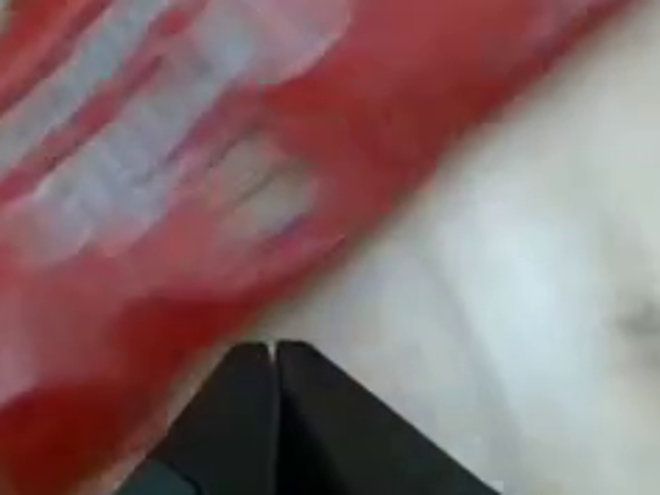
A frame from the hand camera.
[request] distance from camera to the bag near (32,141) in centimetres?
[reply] roughly 13.0 cm
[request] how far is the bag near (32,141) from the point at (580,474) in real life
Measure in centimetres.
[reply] roughly 9.0 cm
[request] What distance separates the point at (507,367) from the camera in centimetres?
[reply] roughly 13.5 cm
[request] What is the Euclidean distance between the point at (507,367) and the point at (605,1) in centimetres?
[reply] roughly 5.5 cm
